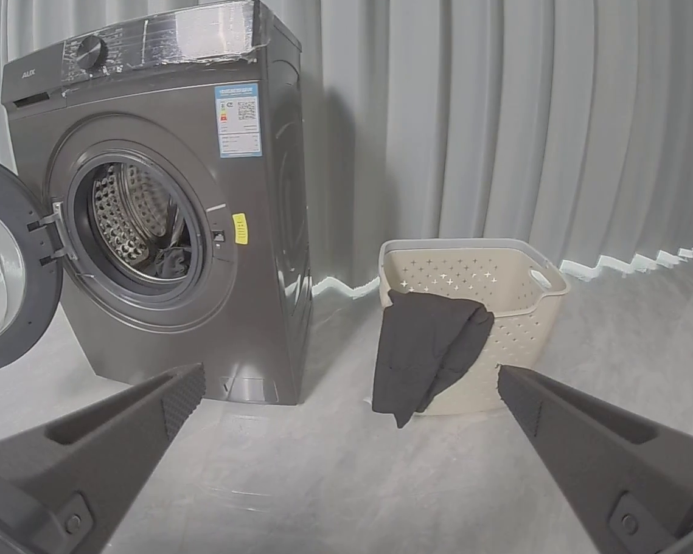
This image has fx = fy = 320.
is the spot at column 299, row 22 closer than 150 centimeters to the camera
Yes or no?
yes
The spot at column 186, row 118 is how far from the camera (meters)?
0.419
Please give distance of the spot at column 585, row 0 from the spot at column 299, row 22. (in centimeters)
99.5
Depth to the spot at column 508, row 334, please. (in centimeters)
60.6
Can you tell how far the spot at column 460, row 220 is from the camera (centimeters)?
110.4
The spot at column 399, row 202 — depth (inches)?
43.0
